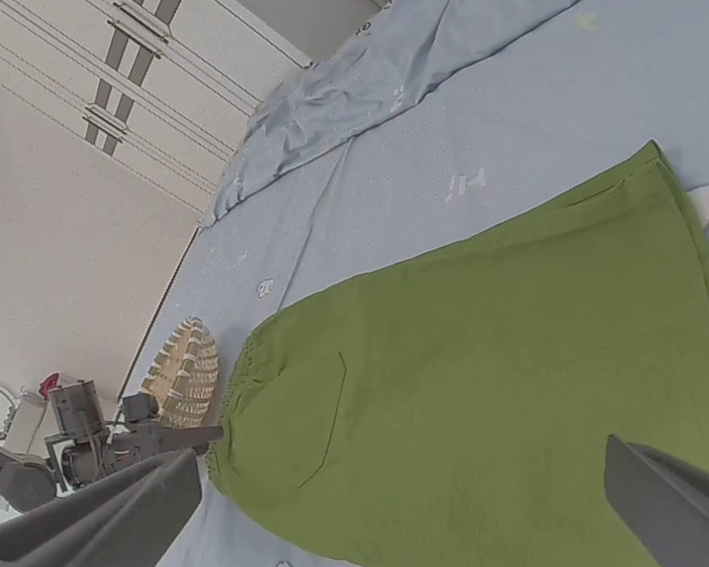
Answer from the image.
is the spot at pixel 674,422 closer than 0.3 ft to the camera
Answer: No.
is the spot at pixel 75,217 closer than 4.3 ft to the camera
Answer: No.
is the spot at pixel 254,504 closer than 0.6 ft to the camera
Answer: No.
is the spot at pixel 94,373 closer than 7 ft to the camera
Answer: No.
is the spot at pixel 69,91 closer than 12 ft to the camera
Answer: Yes.
is the spot at pixel 142,326 closer than 5 ft to the camera
Answer: No.
In three-dimensional space, how far apart are the spot at pixel 142,326 and the spot at pixel 387,175 (feet)?
Answer: Around 10.3 ft, point to point.
